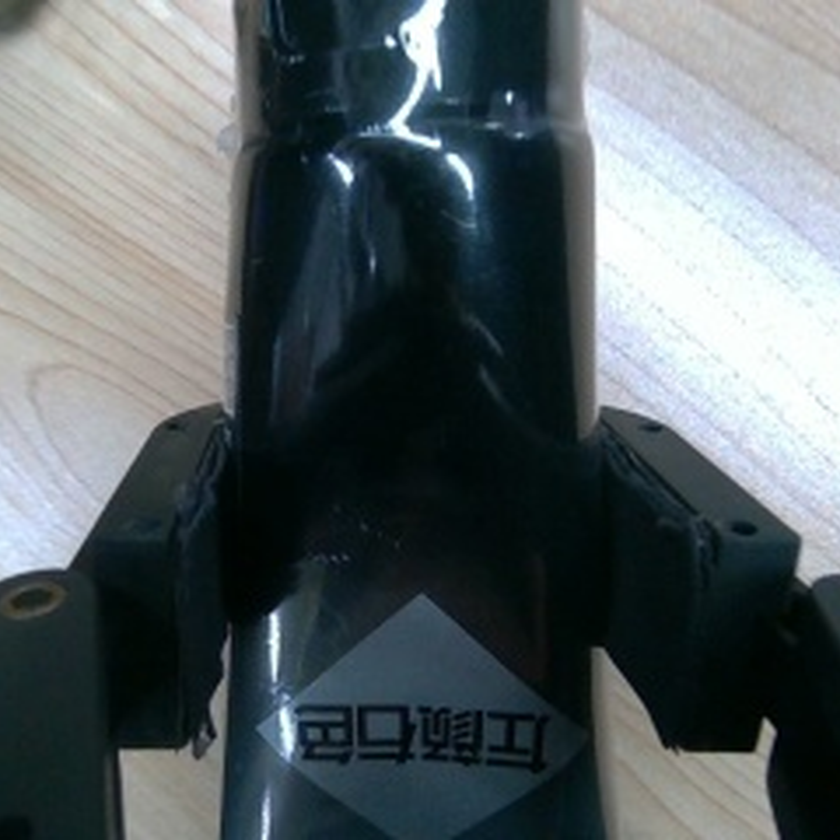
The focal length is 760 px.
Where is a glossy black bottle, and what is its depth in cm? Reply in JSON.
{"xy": [411, 246], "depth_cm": 7.6}
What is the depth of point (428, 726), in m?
0.08
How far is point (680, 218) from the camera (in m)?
0.14
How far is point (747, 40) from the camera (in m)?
0.14
